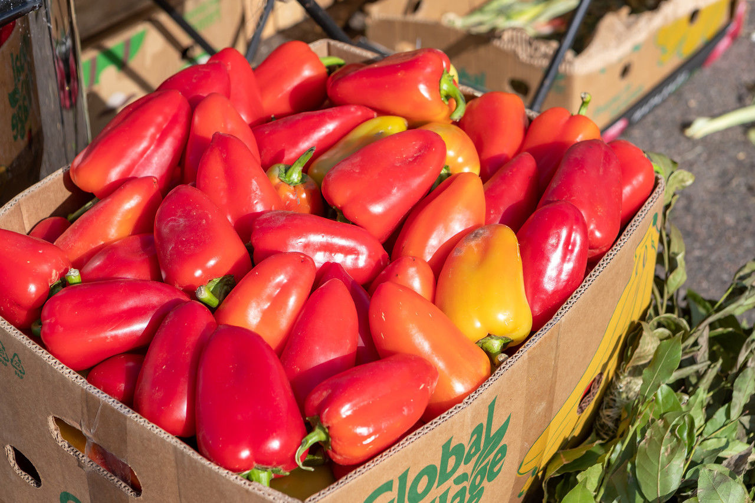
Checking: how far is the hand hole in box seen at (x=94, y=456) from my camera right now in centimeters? Somewhere near 82.3 cm.
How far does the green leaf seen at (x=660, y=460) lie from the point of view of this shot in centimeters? 94.4 cm, roughly.
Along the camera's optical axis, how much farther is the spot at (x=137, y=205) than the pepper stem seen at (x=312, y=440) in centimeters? The spot at (x=137, y=205) is farther by 20.5 cm.
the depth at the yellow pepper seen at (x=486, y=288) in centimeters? I'd estimate 88.7 cm.
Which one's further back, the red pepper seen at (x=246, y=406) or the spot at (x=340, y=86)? The spot at (x=340, y=86) is deeper.
